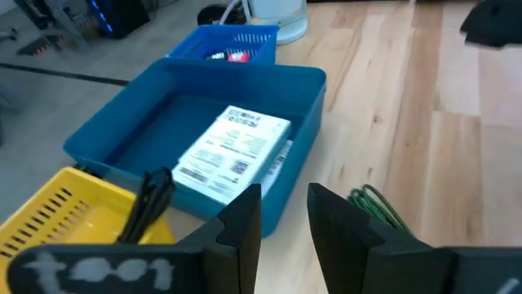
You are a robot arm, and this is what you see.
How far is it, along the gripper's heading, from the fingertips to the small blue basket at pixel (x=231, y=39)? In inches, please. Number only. 15
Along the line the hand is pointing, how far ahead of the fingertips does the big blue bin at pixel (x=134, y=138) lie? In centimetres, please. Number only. 25
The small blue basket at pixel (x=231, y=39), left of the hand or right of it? left
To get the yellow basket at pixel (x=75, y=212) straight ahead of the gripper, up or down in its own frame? down
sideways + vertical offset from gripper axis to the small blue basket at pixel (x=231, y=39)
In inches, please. left: 3, up: 3
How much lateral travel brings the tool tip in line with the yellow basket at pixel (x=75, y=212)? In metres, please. left: 0.22
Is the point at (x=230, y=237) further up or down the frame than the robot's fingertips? down
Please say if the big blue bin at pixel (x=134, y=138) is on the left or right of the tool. left
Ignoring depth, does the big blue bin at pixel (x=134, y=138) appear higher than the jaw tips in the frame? yes
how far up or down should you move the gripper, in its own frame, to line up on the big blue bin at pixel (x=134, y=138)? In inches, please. down: 2
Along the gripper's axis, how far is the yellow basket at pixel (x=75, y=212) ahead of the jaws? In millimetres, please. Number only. 157
